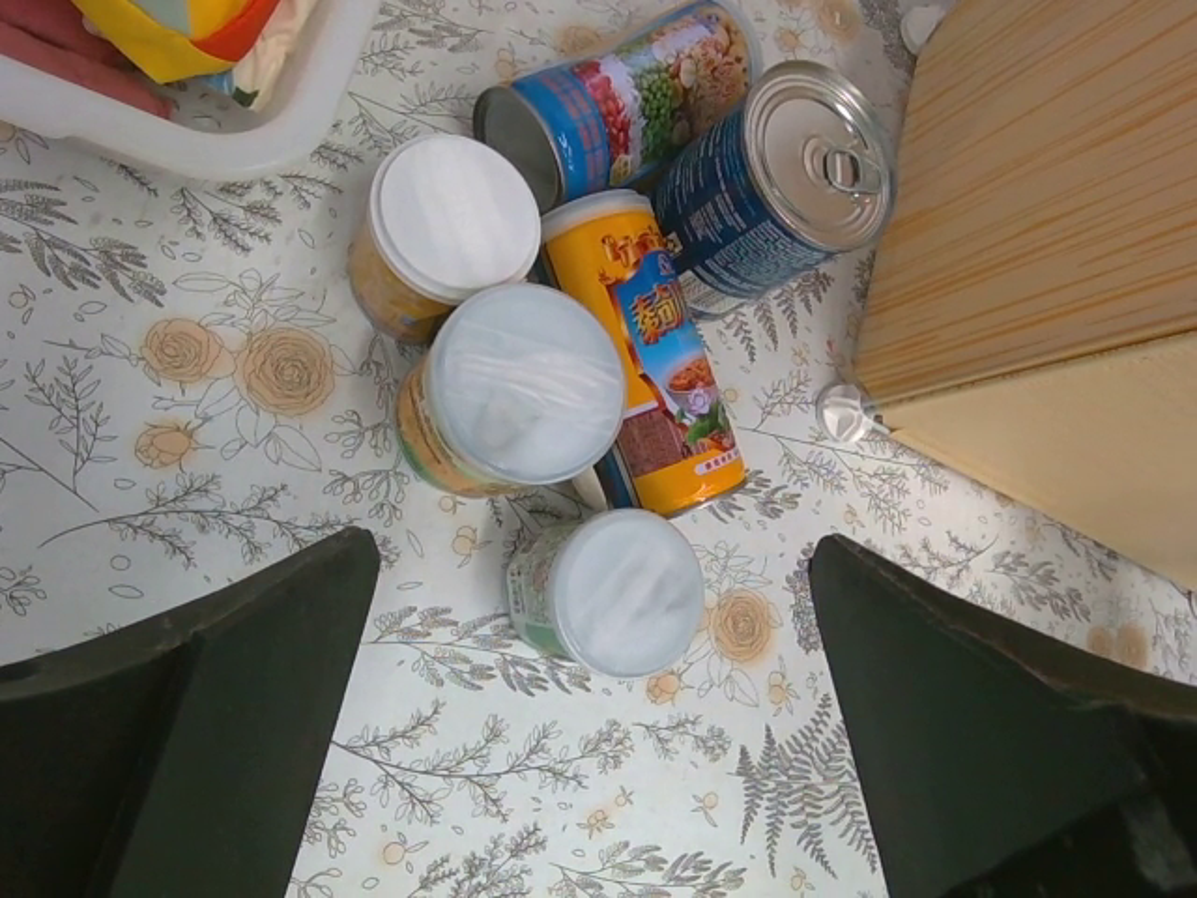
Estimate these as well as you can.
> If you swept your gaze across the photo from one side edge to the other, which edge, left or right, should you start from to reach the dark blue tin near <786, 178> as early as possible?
right
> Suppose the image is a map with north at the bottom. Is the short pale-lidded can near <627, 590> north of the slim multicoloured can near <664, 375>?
yes
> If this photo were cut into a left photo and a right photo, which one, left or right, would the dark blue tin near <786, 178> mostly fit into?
right
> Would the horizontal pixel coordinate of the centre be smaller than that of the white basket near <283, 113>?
no
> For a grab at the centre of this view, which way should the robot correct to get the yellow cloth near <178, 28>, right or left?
left
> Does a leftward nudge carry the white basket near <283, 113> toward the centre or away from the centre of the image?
away from the centre
